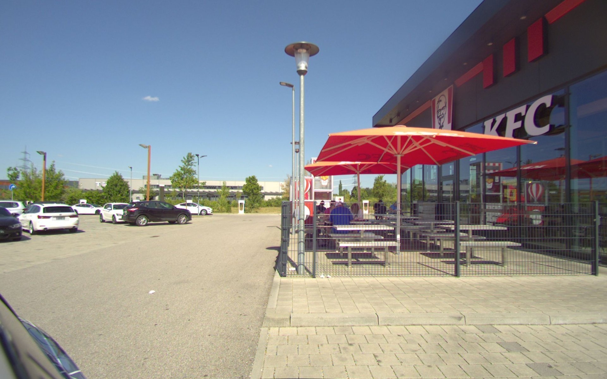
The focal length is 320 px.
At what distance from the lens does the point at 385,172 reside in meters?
13.8

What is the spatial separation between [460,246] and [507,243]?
1722 millimetres

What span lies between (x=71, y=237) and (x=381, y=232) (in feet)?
45.0

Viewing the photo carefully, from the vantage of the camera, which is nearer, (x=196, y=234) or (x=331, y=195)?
(x=196, y=234)

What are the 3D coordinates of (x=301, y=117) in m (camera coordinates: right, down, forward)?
(0.05, -1.25, 5.69)

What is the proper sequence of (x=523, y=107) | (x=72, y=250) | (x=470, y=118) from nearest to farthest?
(x=523, y=107)
(x=72, y=250)
(x=470, y=118)

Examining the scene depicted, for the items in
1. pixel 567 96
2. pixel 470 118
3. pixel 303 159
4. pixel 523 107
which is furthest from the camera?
pixel 470 118

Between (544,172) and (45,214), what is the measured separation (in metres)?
22.6

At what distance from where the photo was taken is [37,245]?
11492mm

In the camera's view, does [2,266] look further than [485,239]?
No

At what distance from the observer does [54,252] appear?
32.1 feet

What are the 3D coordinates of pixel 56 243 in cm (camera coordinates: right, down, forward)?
(-922, 203, 1200)

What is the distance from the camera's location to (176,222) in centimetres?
2195

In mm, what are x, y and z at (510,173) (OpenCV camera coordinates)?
(9268, -642, 13824)

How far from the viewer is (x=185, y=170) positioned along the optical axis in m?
30.3

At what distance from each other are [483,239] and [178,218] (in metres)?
18.1

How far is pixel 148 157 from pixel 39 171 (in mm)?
14358

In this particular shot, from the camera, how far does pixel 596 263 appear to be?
21.8 ft

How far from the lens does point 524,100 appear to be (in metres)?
9.05

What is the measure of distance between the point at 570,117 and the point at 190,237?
13232 mm

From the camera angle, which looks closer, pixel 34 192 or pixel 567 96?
pixel 567 96

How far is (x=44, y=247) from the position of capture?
36.3ft

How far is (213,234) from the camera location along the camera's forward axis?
14.8m
